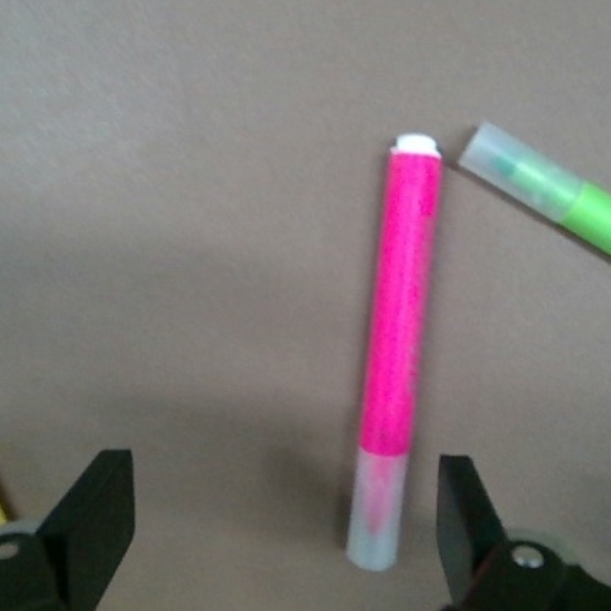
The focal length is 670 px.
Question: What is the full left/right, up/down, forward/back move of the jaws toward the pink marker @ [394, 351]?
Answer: right 3.1 centimeters, up 2.8 centimeters, forward 4.3 centimeters

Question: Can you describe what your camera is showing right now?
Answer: A bright pink marker with a translucent cap lies on a plain grey-brown surface near my black gripper fingers, with part of a green one at the right edge.

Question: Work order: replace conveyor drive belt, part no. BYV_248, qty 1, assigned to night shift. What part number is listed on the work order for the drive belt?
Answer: BYV_248

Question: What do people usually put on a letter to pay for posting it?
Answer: A postage stamp

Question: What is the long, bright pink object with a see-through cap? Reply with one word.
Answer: Marker

